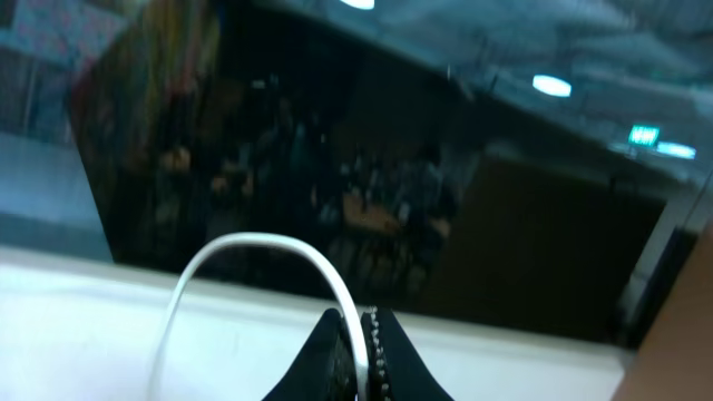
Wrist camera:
Does the camera see the surface at [182, 266] from a shorter distance than the surface at [574, 371]?

Yes

What's the range from the camera to the surface at [611, 214]?

Around 778 mm

The surface at [291, 359] vs the surface at [185, 119], which is nearer the lens?

The surface at [185, 119]

The surface at [611, 214] and the surface at [574, 371]: distance?

Around 363 mm

The surface at [25, 307] is how far from the surface at [182, 266]?

Around 194 mm

